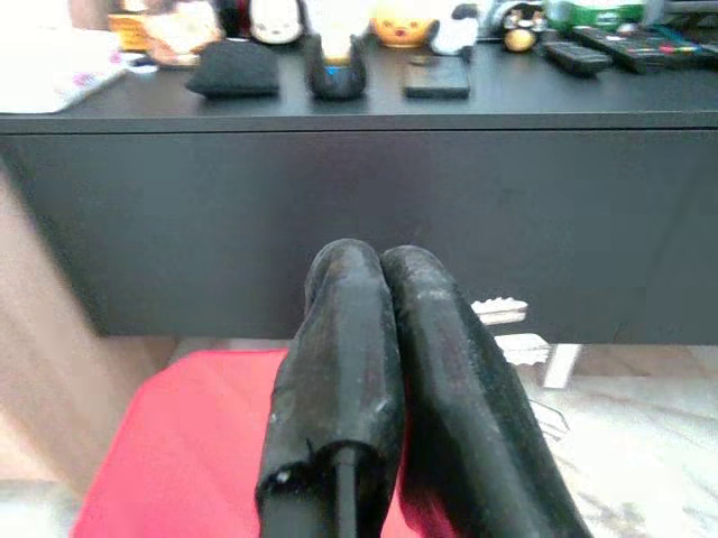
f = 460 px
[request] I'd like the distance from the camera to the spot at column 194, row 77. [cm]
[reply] 49.0
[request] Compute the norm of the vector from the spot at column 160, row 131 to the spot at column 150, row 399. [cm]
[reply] 27.5
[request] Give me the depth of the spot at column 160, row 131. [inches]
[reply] 18.0
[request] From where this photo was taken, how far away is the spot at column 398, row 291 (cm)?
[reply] 7.4
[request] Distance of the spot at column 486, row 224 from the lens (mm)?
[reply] 487
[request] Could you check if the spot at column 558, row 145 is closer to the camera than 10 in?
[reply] no
